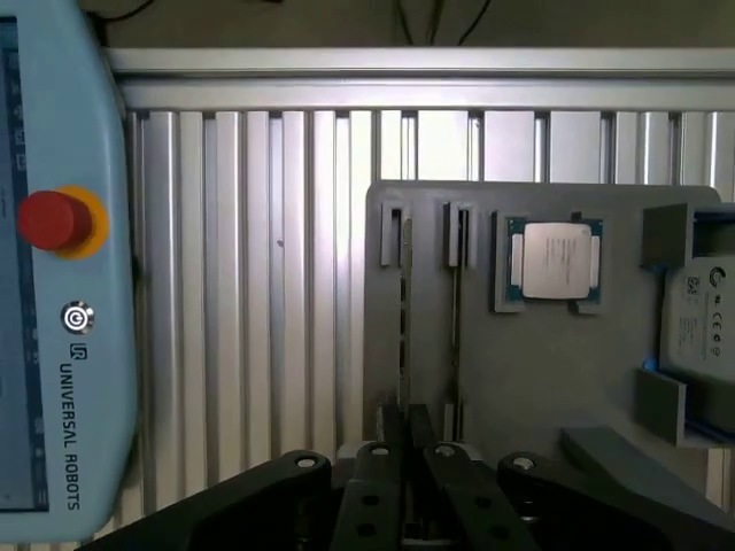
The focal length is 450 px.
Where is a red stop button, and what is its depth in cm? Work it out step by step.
Location: (54, 220)
Opposite edges: (55, 192), (55, 250)
Span in the image = 250 − 192 = 58 px
Physical span ≈ 2.8 cm
Depth = focal length × physical span ÷ span in the image = 450 × 2.8 ÷ 58 = 21.7 cm
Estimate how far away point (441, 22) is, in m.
1.049
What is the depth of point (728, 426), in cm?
21.7
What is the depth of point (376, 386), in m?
0.272
